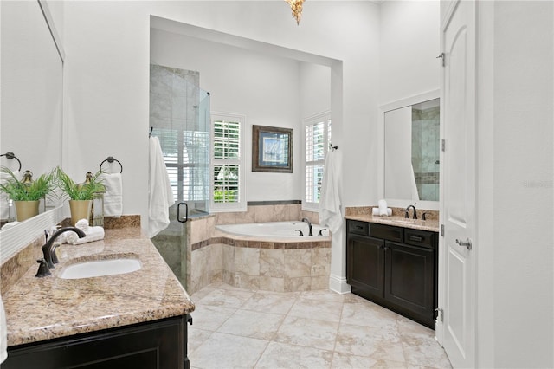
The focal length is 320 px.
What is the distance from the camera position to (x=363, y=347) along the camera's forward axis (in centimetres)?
238

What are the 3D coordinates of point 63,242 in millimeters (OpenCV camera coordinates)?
(-1249, 337, 1893)

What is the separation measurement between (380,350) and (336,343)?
0.32m

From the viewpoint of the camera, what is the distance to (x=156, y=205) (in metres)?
2.74

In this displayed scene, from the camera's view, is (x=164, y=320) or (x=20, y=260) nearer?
(x=164, y=320)

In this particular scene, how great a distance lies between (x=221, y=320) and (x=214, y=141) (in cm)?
267

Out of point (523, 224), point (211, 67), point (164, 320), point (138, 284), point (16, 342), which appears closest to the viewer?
point (16, 342)

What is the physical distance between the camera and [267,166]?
5.13 metres

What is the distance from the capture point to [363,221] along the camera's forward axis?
334 centimetres

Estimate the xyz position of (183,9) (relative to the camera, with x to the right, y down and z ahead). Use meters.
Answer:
(-0.81, -1.52, 2.79)

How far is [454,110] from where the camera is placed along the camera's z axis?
6.89 feet

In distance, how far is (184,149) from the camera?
376cm

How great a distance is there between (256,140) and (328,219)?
196 cm

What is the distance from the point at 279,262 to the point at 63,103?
249 cm

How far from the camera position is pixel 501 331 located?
1.46m

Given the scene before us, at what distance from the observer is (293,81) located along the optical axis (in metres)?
5.38

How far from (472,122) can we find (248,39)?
2.22 metres

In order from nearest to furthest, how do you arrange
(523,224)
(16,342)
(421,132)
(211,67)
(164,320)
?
(16,342)
(164,320)
(523,224)
(421,132)
(211,67)

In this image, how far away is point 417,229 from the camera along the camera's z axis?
2.77 m

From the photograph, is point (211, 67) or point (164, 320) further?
point (211, 67)

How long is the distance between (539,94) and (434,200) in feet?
6.60

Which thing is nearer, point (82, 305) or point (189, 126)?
point (82, 305)

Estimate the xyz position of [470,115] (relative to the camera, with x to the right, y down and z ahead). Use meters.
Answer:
(1.04, -0.37, 1.74)
